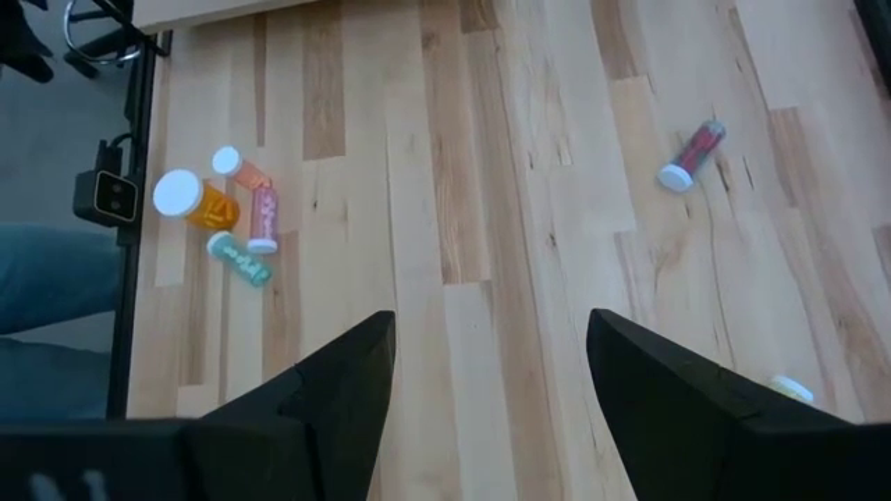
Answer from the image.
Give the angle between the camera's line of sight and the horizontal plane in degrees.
Around 73 degrees
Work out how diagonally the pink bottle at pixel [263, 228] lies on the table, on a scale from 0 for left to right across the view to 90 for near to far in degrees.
Around 78 degrees
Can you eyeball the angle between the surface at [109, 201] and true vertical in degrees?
Around 4 degrees
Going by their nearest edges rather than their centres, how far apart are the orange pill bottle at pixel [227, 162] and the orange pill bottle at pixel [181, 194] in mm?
Around 13 mm
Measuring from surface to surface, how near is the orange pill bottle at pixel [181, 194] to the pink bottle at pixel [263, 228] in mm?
Around 16 mm
